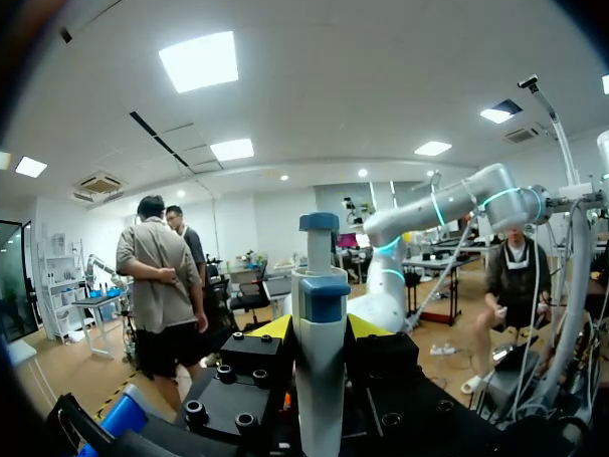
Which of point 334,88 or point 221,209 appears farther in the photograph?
point 221,209

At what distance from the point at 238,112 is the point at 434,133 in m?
3.057

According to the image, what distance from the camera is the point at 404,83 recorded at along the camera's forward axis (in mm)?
1730

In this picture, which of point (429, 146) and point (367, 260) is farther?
point (367, 260)

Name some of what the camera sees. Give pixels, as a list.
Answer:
- pipette (318,378)

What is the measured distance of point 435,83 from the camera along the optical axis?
5.317ft

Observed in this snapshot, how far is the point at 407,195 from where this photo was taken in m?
5.688

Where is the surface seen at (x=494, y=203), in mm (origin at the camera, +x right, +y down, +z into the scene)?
(489, -72, 386)

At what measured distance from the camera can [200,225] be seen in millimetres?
4985

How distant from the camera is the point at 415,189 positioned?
5.106 metres

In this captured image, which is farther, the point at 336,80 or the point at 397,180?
the point at 397,180

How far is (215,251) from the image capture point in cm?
495.6

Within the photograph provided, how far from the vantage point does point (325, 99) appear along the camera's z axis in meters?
2.097

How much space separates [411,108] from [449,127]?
1.020 metres

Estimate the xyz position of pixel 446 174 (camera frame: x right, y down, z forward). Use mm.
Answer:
(3850, -1534, 4767)

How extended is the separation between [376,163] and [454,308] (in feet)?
10.673

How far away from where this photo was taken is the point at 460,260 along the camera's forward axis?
71.55 inches

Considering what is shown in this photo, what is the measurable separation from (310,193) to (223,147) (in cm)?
292.8
